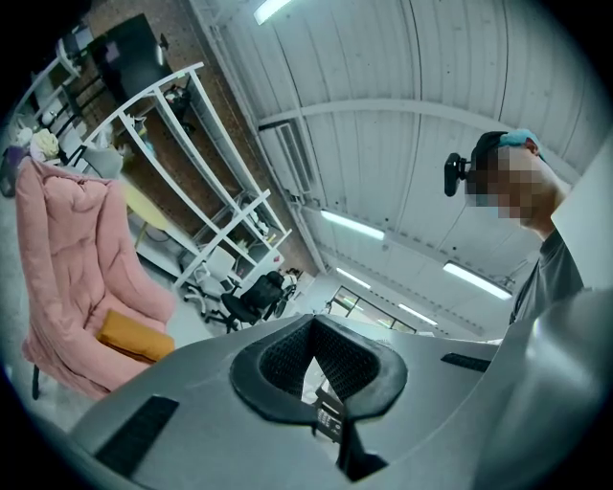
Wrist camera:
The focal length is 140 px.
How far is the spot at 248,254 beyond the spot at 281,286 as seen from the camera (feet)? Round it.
2 feet
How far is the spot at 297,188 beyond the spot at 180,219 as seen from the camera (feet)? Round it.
3 feet
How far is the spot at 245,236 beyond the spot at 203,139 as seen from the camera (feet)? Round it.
4 feet
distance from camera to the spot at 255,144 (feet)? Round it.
8 feet
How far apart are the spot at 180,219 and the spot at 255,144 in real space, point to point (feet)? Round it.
6 feet
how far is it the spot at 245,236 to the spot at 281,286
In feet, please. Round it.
5 feet
